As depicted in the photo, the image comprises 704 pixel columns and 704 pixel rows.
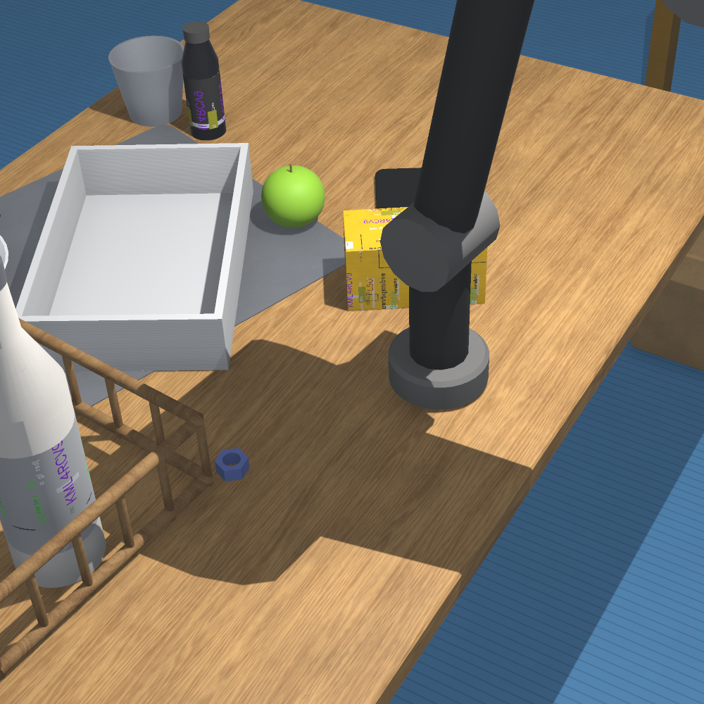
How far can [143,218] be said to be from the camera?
56.38 inches

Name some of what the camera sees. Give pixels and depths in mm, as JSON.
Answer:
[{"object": "bin", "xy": [143, 255], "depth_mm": 1380}, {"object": "cup", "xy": [151, 88], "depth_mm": 1540}]

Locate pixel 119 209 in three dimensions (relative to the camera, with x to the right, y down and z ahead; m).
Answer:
(-0.259, -0.159, 1.447)

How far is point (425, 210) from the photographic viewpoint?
3.517 ft

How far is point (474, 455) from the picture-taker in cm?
114.9

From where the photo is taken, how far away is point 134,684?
981mm

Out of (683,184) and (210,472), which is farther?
(683,184)

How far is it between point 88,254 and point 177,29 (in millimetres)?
2014

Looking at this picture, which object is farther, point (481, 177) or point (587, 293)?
point (587, 293)

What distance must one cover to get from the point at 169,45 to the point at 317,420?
62.1 cm

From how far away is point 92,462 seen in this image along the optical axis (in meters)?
1.16

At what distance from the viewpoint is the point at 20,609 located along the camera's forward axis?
103.8 cm

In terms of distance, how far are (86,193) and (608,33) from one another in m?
2.03

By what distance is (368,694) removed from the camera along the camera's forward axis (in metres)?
0.97

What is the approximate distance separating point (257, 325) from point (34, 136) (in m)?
1.78

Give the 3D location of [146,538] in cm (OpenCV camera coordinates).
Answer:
(-17.0, 15.5, 107.4)

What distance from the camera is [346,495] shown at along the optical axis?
1.12m

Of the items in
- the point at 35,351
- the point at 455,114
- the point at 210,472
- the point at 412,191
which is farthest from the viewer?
the point at 412,191
